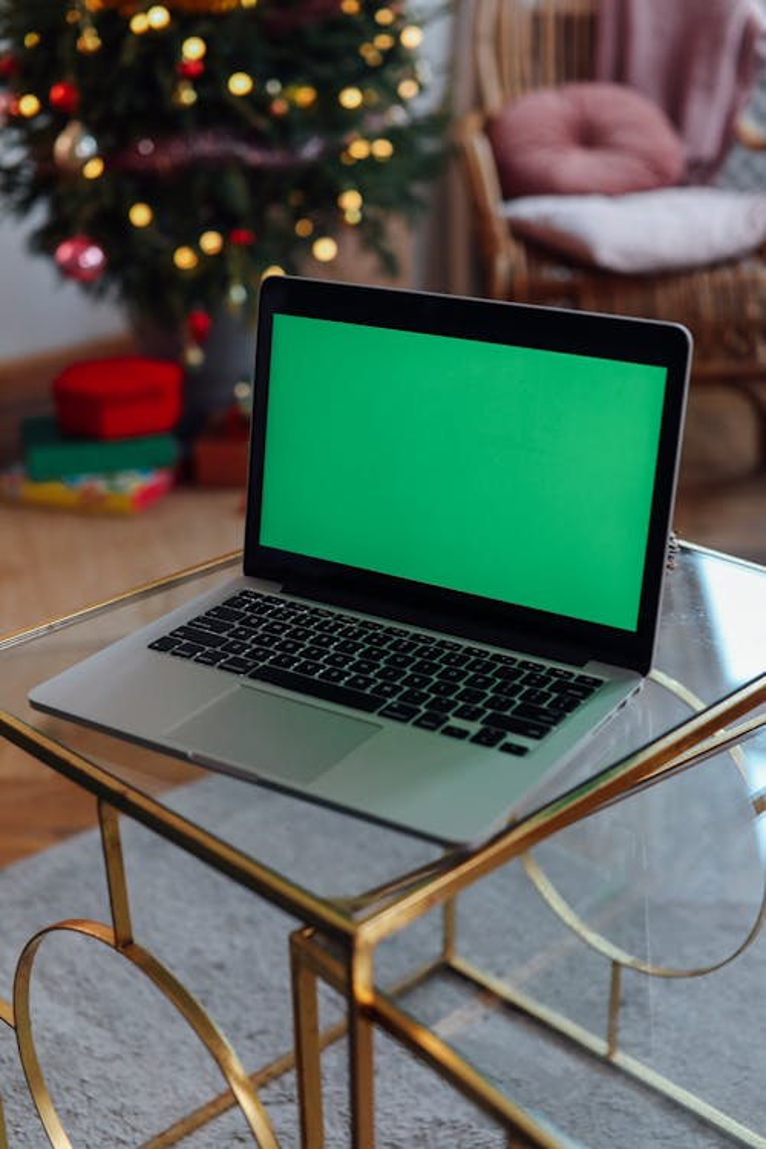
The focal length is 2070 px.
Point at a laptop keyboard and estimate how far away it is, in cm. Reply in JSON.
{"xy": [383, 670], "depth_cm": 126.3}
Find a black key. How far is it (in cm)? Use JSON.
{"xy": [317, 688], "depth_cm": 125.2}
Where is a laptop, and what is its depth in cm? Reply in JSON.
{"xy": [420, 561], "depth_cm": 131.1}
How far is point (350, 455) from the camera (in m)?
1.333
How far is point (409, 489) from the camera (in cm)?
131.8
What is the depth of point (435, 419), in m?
1.304
